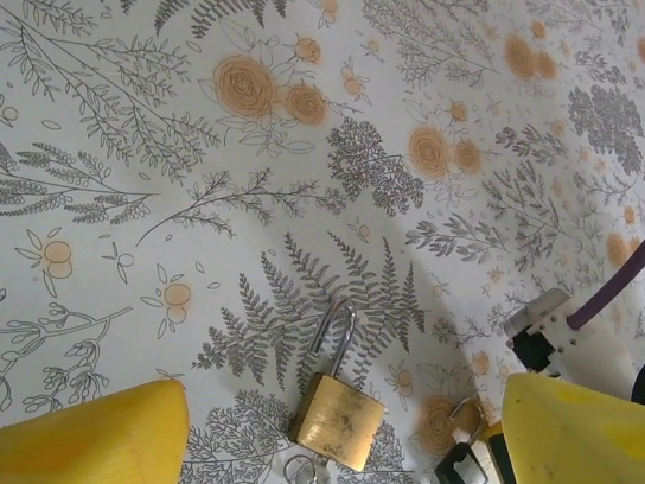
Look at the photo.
Question: The dark padlock at (466, 466) is how far from the camera? Roughly is fine.
Answer: 30 centimetres

Question: Please give distance of the dark padlock at (466, 466) from the small silver key at (307, 473). Roughly is fine.
Answer: 11 centimetres

Question: how far away is the brass padlock at (334, 420) from the floral table at (132, 88)
Roughly is fine.
Answer: 21 centimetres

Question: The brass padlock at (334, 420): more than 10 centimetres from the lens or not?
Answer: Yes

Question: How far off is the floral table at (132, 88) from whoever took this picture? Roughly is fine.
Answer: 24 centimetres

Question: Where along the depth axis is the spot at pixel (267, 276), counting from the camera? Roughly is fine.
Answer: 27 centimetres

Question: Let me know the depth of the small silver key at (307, 473). Roughly is fine.
Answer: 26 centimetres

Question: Does the spot at pixel (518, 335) sit beyond the 40 centimetres mark from the camera?
Answer: No

